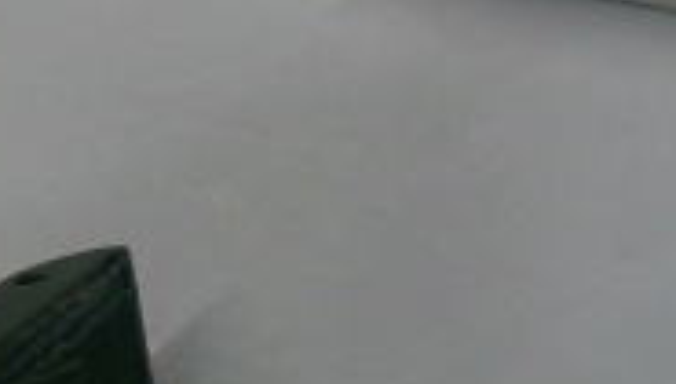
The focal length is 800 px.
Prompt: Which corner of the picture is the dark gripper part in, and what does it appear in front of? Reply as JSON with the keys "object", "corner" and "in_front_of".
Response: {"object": "dark gripper part", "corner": "bottom left", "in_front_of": "plain grey surface"}

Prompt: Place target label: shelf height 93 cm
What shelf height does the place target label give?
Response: 93 cm

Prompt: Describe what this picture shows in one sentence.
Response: A mostly empty, plain grey surface fills the view, with a dark, blocky part that is probably the gripper's at the lower left and a thin edge at the top right.

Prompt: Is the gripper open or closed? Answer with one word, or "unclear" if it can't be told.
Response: Unclear

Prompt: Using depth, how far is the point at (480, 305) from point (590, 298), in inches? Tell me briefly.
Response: About 0.6 inches apart.

